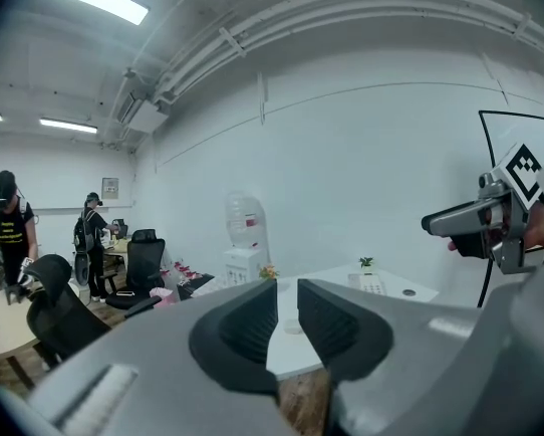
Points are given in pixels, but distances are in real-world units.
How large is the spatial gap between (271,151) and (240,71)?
128.0 centimetres

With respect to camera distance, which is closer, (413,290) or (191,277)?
(413,290)

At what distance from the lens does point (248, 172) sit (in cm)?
144.2

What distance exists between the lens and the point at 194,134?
1861mm

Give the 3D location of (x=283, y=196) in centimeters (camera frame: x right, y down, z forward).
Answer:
(9.8, -18.5, 128.4)

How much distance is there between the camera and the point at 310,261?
122.4 centimetres

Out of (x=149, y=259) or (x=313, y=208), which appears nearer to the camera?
(x=313, y=208)

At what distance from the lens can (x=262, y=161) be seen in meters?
1.35

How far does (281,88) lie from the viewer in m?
1.18

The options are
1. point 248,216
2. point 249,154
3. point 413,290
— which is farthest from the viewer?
point 249,154

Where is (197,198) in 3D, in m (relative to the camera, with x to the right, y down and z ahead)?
(-0.982, -0.244, 1.886)

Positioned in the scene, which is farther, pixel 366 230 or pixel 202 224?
pixel 202 224

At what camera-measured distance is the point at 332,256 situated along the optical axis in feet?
3.71

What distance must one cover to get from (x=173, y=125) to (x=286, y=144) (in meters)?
2.37

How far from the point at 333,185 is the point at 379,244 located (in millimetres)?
564

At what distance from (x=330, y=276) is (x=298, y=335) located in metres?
0.49

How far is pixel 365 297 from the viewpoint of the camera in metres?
0.07

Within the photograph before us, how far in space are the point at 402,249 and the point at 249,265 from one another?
1168 mm

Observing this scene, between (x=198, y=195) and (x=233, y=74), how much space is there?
5.426 feet

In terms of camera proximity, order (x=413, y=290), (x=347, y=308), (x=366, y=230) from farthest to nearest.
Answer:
(x=366, y=230) → (x=413, y=290) → (x=347, y=308)

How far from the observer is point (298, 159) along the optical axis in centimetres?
118.2

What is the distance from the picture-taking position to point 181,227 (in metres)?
2.16

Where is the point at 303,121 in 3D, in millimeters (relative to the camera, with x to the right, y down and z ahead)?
(260, -826, 1120)
